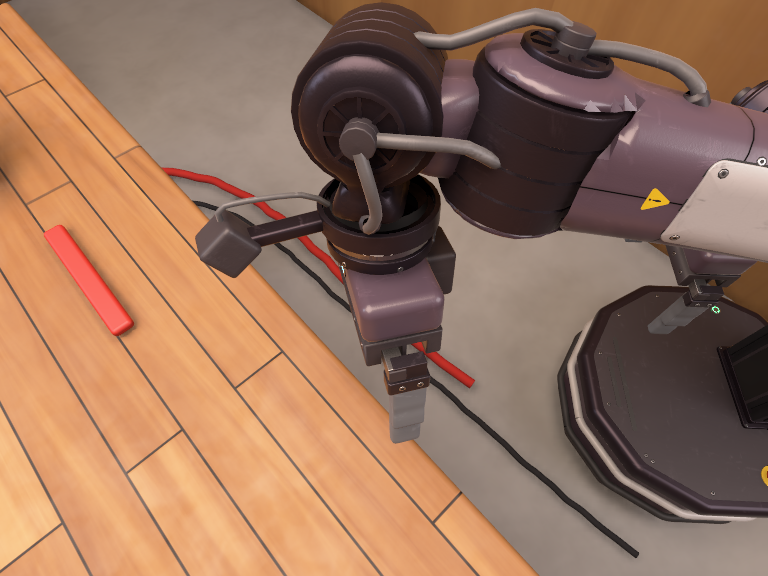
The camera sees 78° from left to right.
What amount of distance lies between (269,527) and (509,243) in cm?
127.0

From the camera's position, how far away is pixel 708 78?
44.18 inches

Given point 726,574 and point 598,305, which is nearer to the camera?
point 726,574

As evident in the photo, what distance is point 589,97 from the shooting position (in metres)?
0.182

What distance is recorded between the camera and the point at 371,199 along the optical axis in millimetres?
208

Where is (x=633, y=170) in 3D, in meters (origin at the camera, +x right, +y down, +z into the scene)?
(0.106, -0.050, 0.200)

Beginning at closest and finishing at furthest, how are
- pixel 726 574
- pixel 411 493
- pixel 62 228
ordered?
1. pixel 411 493
2. pixel 62 228
3. pixel 726 574

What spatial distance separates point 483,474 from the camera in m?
1.175

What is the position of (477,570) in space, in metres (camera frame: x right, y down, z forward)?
(0.080, 0.241, 0.402)

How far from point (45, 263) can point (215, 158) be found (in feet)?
4.093

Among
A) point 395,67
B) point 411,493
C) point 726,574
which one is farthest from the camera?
point 726,574

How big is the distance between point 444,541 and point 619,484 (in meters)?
0.838

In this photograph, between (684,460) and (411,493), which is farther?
(684,460)

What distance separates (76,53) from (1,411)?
82.82 inches

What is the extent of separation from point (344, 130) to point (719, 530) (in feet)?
4.551

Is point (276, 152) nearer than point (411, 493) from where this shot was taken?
No

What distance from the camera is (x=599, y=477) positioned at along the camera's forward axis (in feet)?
3.554

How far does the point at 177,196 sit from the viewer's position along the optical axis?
0.604m

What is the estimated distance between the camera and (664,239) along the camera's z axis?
0.224 m

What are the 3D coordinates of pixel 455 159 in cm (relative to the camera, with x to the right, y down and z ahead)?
(3.3, -6.0, 21.9)

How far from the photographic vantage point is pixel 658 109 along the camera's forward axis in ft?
0.637

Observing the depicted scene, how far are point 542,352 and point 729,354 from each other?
0.433 metres

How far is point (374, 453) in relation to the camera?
0.449m
